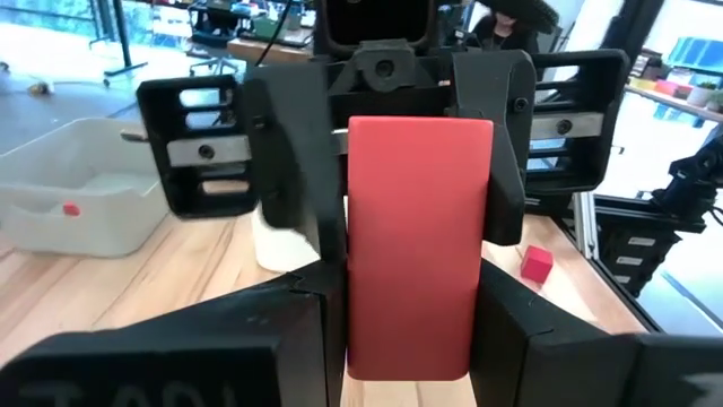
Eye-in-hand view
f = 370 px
further back: the spot at [421, 127] or the spot at [298, 114]: spot at [298, 114]
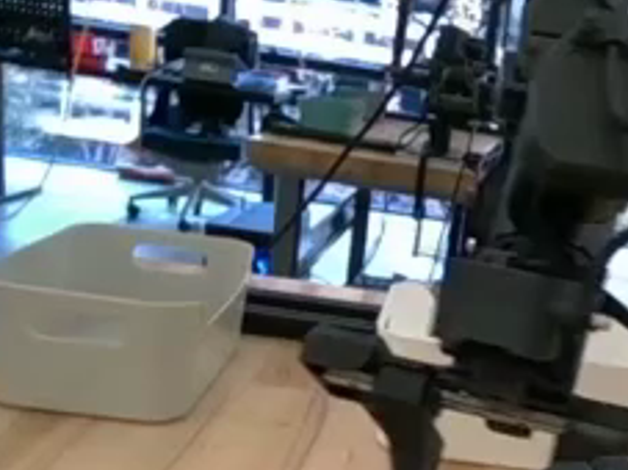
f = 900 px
further back: the spot at [208, 62] or the spot at [134, 247]: spot at [208, 62]
